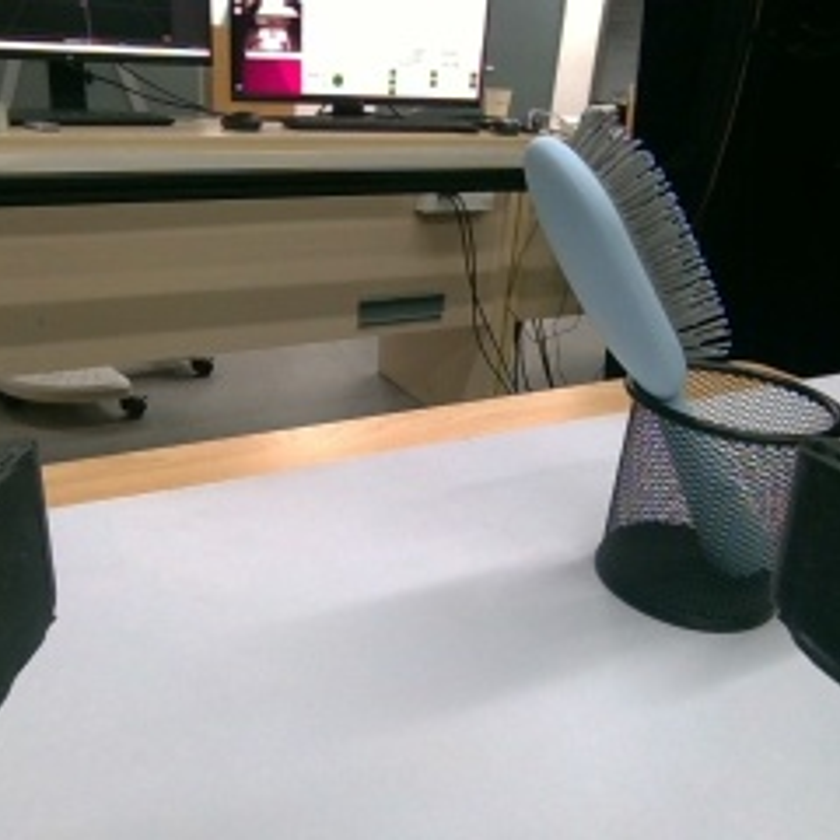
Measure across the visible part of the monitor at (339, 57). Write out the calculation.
Real size ≈ 59.9 cm
Endpoints: (232, 57), (481, 57)
Size in pixels = 481 − 232 = 249 px
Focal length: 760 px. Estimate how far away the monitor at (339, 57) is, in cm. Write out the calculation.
Depth = focal length × real size ÷ size in pixels = 760 × 59.9 ÷ 249 = 182.8 cm
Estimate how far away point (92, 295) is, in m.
1.405
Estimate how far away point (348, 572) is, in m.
0.370
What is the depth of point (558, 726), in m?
0.283
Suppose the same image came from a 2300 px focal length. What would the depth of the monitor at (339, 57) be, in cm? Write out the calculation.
Depth = focal length × real size ÷ size in pixels = 2300 × 59.9 ÷ 249 = 553.3 cm
